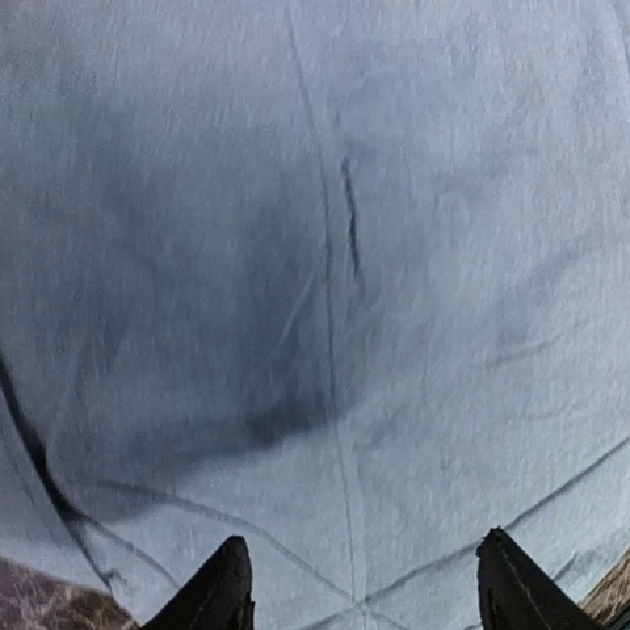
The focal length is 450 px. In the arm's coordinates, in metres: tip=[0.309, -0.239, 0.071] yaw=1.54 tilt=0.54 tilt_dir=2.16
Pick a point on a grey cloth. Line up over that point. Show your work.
Grey cloth: pixel (355, 285)
Going straight down, the gripper lands at: (290, 464)
Gap right in the picture ≈ 0.024 m
Gap up in the picture ≈ 0.058 m
Picture right, in the arm's axes = (cos(yaw), sin(yaw)) = (cos(1.54), sin(1.54)) = (0.031, 1.000)
Picture up, in the arm's axes = (-sin(yaw), cos(yaw)) = (-1.000, 0.031)
Move = gap right × picture right + gap up × picture up = 0.024 × (0.031, 1.000) + 0.058 × (-1.000, 0.031) = (-0.057, 0.026) m
New position = tip + move = (0.309, -0.239) + (-0.057, 0.026) = (0.252, -0.213) m
Distance to move = √((-0.057)² + 0.026²) = 0.063 m
Lined up before moving (within 0.02 m)? 0.063 ≥ 0.02, so no
